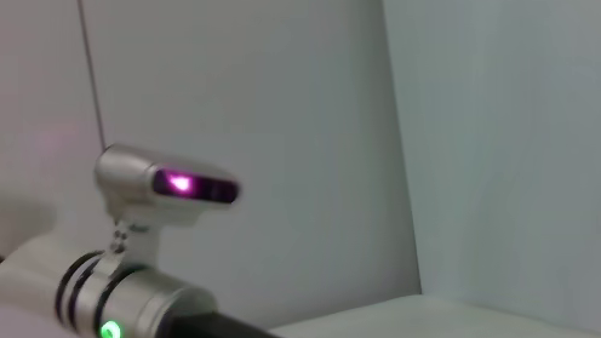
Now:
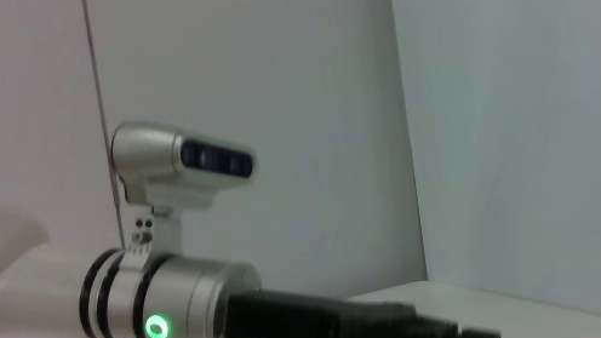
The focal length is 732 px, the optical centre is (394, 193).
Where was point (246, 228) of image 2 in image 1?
[241, 242]
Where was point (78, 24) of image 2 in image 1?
[76, 43]
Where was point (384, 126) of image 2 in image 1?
[378, 141]
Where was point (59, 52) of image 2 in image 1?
[58, 70]
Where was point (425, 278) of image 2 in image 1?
[419, 291]
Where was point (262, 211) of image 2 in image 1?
[257, 225]
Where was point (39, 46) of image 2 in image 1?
[38, 64]
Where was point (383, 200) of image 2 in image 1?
[377, 214]
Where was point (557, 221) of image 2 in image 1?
[546, 237]
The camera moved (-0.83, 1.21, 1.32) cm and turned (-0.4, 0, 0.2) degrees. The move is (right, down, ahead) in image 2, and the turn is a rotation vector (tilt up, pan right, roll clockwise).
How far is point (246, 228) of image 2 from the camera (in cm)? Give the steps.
Match in image 1: (241, 242)
Lens distortion: small
With the camera's turn undone = (241, 242) rotated by (0.4, 0, -0.2) degrees = (241, 237)
Shift in y = 237 − 228 = 9 px, too small to triangulate
Depth by eye ≈ 84.4 cm
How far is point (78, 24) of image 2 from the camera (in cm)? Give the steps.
Match in image 1: (76, 43)
Lens distortion: small
With the camera's turn undone = (76, 43) rotated by (0.4, 0, -0.2) degrees = (75, 39)
Shift in y = 39 − 24 = 15 px
Pixels from centre = 39 − 193 = -154 px
Depth = (focal length × move down − pixels from centre × move ahead) ÷ shift = (732 × 1.21 − (-154) × 1.32) ÷ 15 = (885.72 − (-203.28)) ÷ 15 = 1089 ÷ 15 = 72.6 cm
